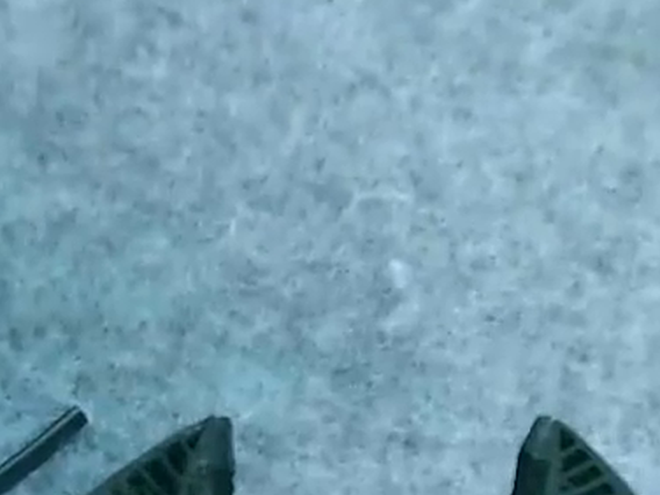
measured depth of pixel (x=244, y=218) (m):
0.140
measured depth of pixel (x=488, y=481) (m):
0.142
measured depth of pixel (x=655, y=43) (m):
0.160
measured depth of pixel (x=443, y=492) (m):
0.141
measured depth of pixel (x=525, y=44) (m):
0.155
